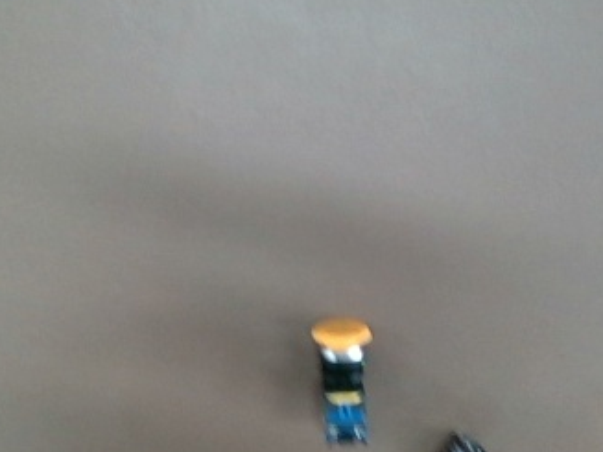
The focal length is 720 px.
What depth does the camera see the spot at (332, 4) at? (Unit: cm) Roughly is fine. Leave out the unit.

46

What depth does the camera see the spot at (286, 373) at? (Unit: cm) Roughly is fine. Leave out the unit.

50

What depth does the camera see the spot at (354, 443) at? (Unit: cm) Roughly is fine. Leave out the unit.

48

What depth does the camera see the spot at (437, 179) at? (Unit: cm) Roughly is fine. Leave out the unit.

48

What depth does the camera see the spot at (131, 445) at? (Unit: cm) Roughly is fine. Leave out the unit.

51

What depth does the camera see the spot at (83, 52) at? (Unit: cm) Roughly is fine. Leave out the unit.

46

